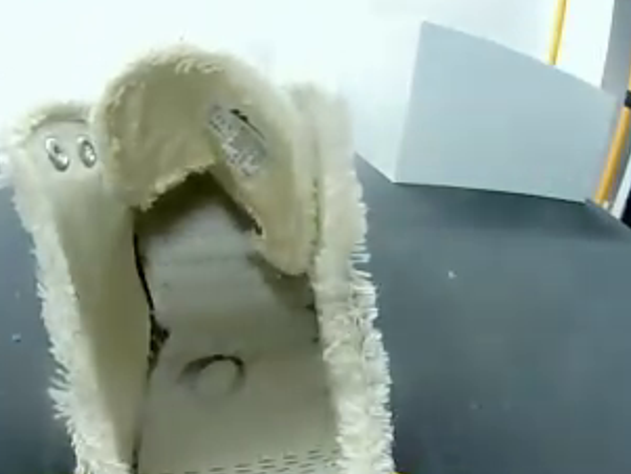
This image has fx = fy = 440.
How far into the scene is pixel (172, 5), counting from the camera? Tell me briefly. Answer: Around 129.5 cm.
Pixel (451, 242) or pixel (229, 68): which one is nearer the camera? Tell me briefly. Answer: Should be pixel (229, 68).
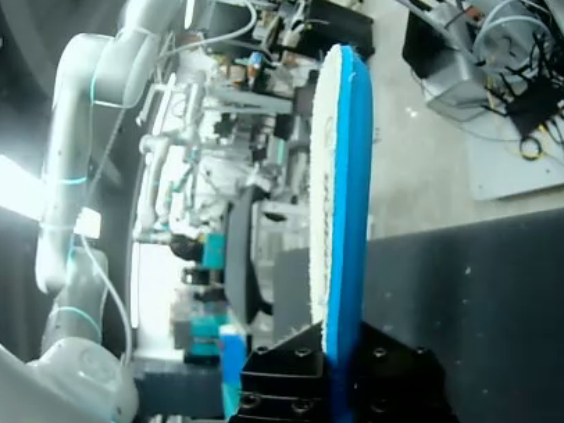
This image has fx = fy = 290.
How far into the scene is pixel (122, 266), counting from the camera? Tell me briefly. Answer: Around 535.0 cm.
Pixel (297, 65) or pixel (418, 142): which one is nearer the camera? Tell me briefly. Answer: Should be pixel (418, 142).
